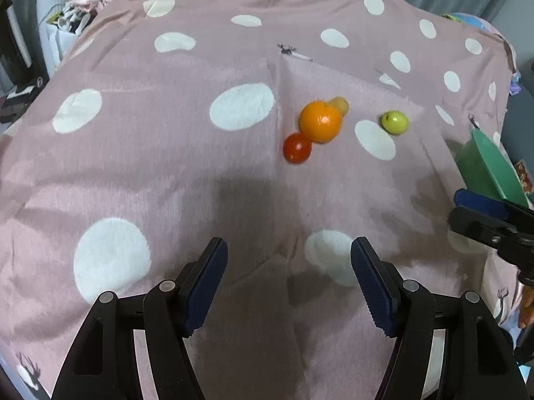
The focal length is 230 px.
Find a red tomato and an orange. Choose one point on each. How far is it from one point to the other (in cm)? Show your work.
Red tomato: pixel (297, 144), depth ≈ 20.6 cm
Orange: pixel (320, 119), depth ≈ 22.3 cm
Offset in the image plane ≈ 3.8 cm
Depth offset = 22.3 - 20.6 = 1.7 cm
Total distance = √(offset in the image plane² + depth offset²) = √(3.8² + 1.7²) = 4.2 cm
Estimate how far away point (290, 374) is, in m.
0.104
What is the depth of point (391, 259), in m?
0.195
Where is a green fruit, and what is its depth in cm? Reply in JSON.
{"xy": [394, 121], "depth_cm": 29.4}
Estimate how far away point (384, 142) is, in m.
0.297
